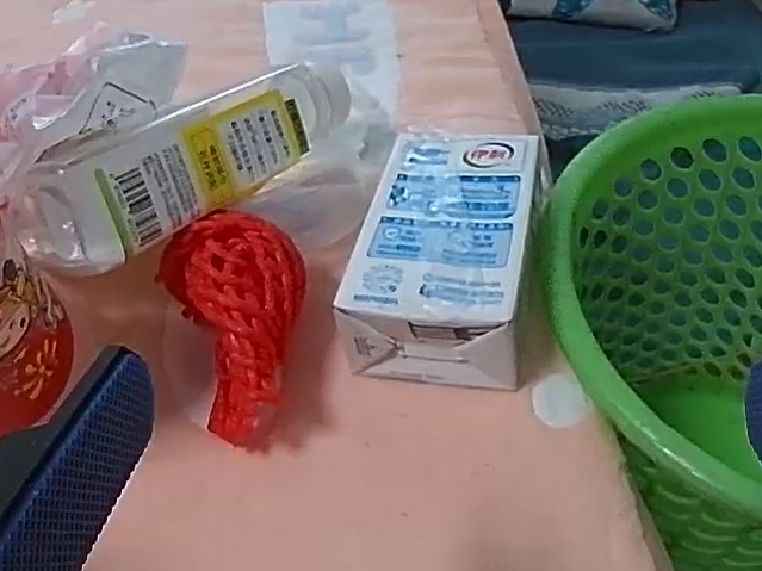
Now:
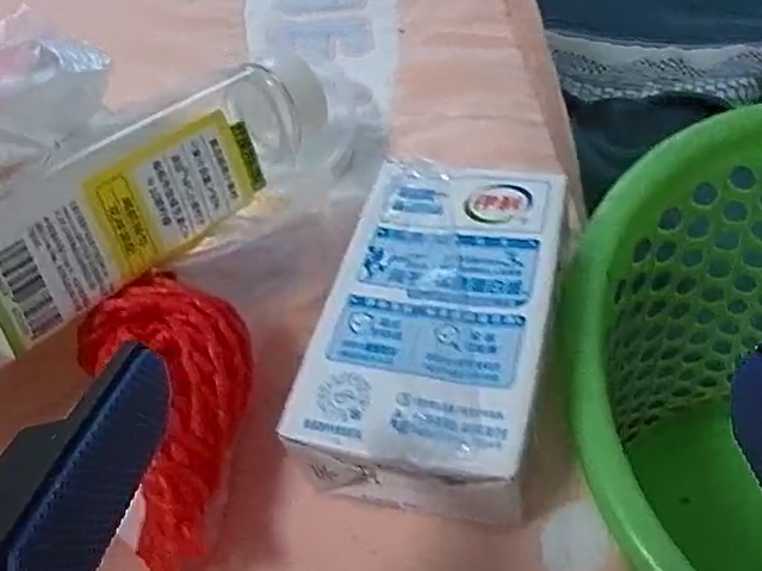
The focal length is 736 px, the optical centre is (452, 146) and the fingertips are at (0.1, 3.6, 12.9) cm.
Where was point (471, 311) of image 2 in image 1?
[473, 222]
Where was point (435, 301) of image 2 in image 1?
[446, 216]
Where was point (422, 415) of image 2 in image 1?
[442, 287]
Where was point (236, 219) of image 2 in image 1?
[288, 175]
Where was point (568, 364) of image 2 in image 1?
[545, 276]
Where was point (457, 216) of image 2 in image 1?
[458, 164]
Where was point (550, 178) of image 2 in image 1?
[527, 138]
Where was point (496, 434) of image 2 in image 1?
[496, 295]
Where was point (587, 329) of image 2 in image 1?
[559, 254]
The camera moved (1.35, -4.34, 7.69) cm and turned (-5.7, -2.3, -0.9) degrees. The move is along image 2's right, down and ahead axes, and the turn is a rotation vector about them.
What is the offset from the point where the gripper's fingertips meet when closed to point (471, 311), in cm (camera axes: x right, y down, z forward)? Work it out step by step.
Match in image 1: (473, 222)
Lens distortion: small
Without the rotation = (473, 222) rotated by (5.7, 2.3, 0.9) degrees = (502, 149)
Shift in y = 149 - 311 = -162 px
Pixels from centre = 149 - 146 = 3 px
Depth = (focal length · move down - pixels from centre · move ahead) / shift = (736 · (-4.34) - 3 · 7.69) / (-162) = (-3194.24 - 23.07) / (-162) = -3217.31 / (-162) = 19.9 cm
Right of the camera = (x - centre x) · depth / focal length = (471 - 452) · 19.9 / 736 = 0.5 cm
Down from the camera = (y - centre y) · depth / focal length = (311 - 146) · 19.9 / 736 = 4.5 cm
From the fingertips = (right, down, depth) - fingertips = (0.5, 4.5, 19.9) - (0.1, 3.6, 12.9) = (0.4, 0.9, 7.0) cm
Would the fingertips close on that exact spot? no
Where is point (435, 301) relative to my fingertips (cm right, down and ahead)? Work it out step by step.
Match in image 1: (446, 216)
Lens distortion: small
Without the rotation = (446, 216) rotated by (5.7, 2.3, 0.9) degrees = (475, 143)
Shift in y = 143 - 301 = -158 px
Pixels from centre = 143 - 146 = -3 px
Depth = (focal length · move down - pixels from centre · move ahead) / shift = (736 · (-4.34) - (-3) · 7.69) / (-158) = (-3194.24 - (-23.07)) / (-158) = -3171.17 / (-158) = 20.1 cm
Right of the camera = (x - centre x) · depth / focal length = (435 - 452) · 20.1 / 736 = -0.5 cm
Down from the camera = (y - centre y) · depth / focal length = (301 - 146) · 20.1 / 736 = 4.2 cm
From the fingertips = (right, down, depth) - fingertips = (-0.5, 4.2, 20.1) - (0.1, 3.6, 12.9) = (-0.6, 0.6, 7.2) cm
Would the fingertips close on that exact spot? no
